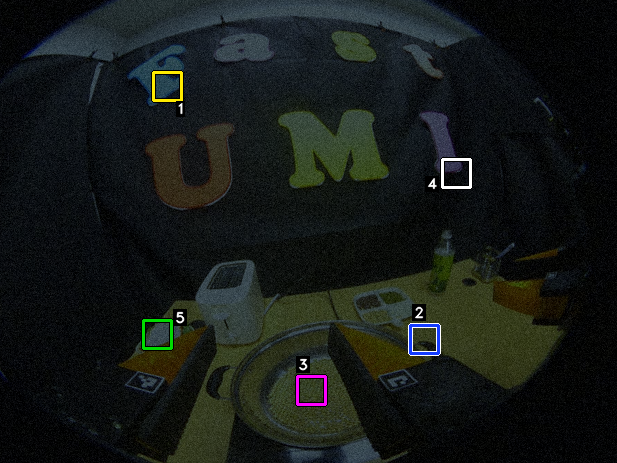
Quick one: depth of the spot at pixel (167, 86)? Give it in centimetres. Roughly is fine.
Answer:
50
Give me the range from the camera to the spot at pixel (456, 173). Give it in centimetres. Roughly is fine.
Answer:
75
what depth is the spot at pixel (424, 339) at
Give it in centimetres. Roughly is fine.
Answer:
39
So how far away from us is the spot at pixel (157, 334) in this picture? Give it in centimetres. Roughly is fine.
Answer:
38
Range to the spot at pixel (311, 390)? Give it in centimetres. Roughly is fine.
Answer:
26
